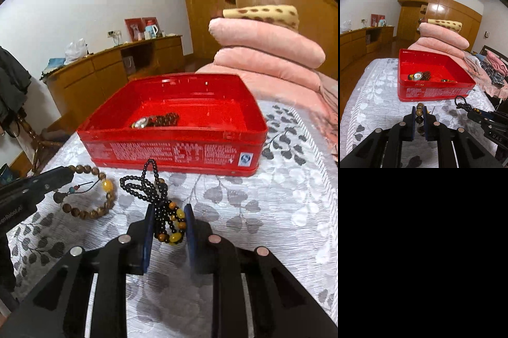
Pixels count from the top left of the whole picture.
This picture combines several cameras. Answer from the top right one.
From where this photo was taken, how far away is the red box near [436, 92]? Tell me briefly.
It's roughly 197 mm from the lens.
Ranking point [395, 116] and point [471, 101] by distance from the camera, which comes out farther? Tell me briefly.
Point [471, 101] is more distant.
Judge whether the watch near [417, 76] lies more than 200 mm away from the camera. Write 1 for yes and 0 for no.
1
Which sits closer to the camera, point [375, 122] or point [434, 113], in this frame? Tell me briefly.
Pretty sure it's point [375, 122].
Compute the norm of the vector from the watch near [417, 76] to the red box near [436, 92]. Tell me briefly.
Roughly 95 mm.
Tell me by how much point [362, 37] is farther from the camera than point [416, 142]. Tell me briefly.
Estimated 891 mm.
